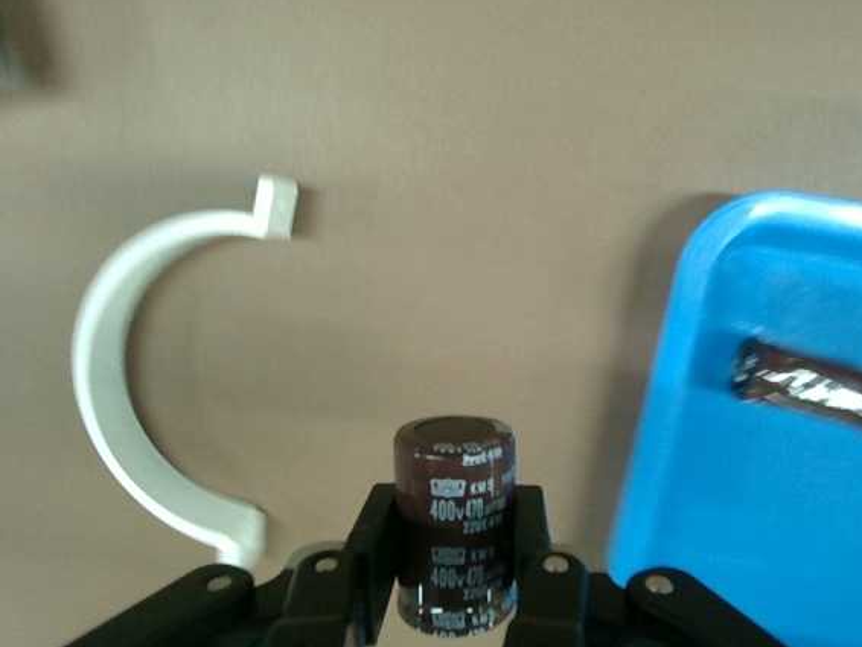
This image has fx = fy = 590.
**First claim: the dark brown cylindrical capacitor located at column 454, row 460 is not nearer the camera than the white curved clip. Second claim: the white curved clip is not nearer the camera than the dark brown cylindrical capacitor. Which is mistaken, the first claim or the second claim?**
the first claim

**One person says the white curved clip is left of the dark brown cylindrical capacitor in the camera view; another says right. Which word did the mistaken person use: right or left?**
right

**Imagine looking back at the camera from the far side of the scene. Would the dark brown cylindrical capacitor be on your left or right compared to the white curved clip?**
left

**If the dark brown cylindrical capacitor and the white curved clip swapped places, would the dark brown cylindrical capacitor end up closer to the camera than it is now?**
no

